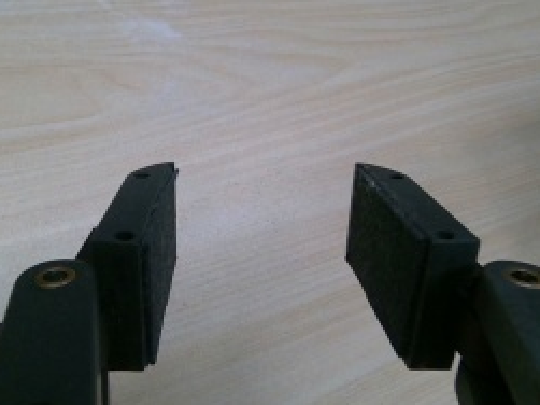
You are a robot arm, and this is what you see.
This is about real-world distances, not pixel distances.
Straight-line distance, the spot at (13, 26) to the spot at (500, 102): 24.5 cm.
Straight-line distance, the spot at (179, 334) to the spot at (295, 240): 5.6 cm.
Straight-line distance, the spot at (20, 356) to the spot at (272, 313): 10.8 cm.
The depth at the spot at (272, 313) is 15.7 cm.
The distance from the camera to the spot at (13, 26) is 18.7 cm.
